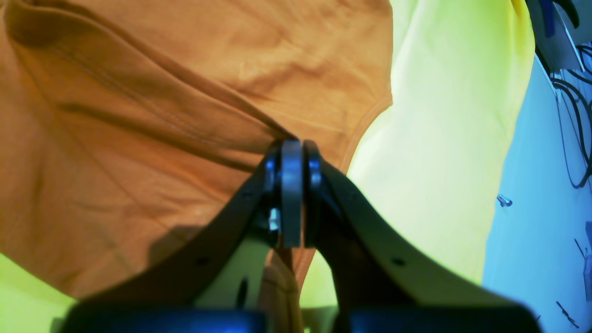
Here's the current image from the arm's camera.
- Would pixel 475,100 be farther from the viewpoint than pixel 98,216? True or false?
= True.
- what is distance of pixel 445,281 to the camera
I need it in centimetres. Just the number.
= 5.1
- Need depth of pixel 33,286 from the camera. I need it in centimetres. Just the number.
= 10.8
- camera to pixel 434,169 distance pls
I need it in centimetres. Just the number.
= 26.0
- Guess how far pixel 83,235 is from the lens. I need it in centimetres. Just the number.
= 11.2
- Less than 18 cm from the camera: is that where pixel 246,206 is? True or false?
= True.
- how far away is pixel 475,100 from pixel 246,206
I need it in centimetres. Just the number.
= 35.1
